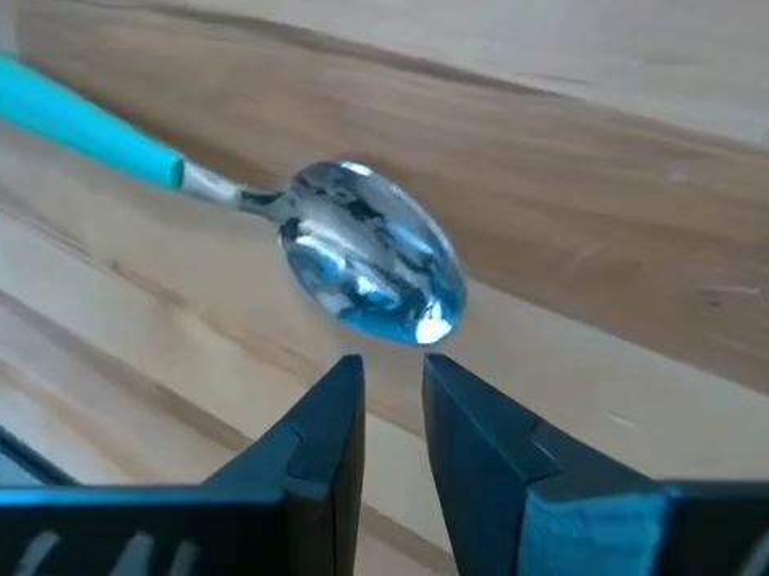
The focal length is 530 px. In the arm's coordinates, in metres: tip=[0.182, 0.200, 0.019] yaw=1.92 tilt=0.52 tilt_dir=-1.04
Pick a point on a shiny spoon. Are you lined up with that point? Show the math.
Shiny spoon: pixel (365, 272)
Spot straight below the gripper: (431, 339)
Offset right in the image ≈ -0.018 m
Offset up in the image ≈ 0.013 m
Image right, in the arm's axes = (cos(yaw), sin(yaw)) = (cos(1.92), sin(1.92)) = (-0.342, 0.940)
Image up, in the arm's axes = (-sin(yaw), cos(yaw)) = (-0.940, -0.342)
Move = offset right * image right + offset up * image up = -0.018 * (-0.342, 0.940) + 0.013 * (-0.940, -0.342) = (-0.006, -0.021) m
Target = tip + move = (0.182, 0.200) + (-0.006, -0.021) = (0.176, 0.179) m
Length of the move = sqrt((-0.006)^2 + (-0.021)^2) = 0.022 m
Lined up (within 0.02 m)? 0.022 >= 0.02, so no
